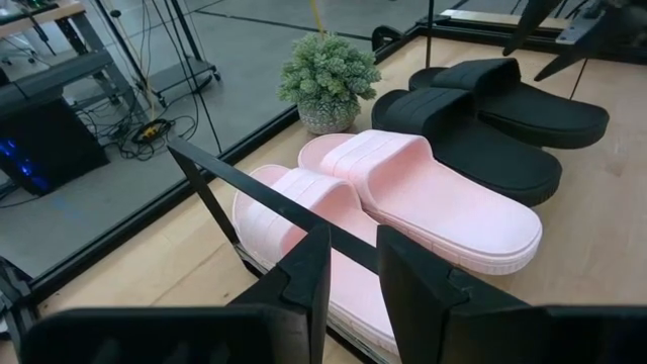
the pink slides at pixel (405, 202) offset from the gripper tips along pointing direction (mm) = 185
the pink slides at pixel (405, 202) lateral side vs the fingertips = right
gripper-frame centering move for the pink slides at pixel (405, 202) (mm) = 63 to the right; 64 down
